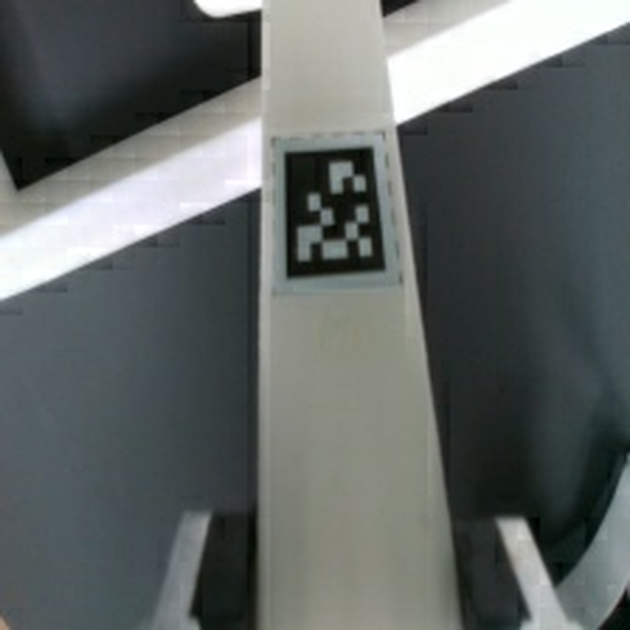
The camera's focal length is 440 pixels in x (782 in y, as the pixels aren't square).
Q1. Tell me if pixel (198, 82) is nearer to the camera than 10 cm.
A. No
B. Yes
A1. A

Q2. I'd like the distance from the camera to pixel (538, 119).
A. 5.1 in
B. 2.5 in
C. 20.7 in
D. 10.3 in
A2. D

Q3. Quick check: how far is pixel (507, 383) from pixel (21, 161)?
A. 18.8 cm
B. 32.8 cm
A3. B

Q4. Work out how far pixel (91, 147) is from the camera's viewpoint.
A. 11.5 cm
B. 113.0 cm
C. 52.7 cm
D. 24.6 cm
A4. D

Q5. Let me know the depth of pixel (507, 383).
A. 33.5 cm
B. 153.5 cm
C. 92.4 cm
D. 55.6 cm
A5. A

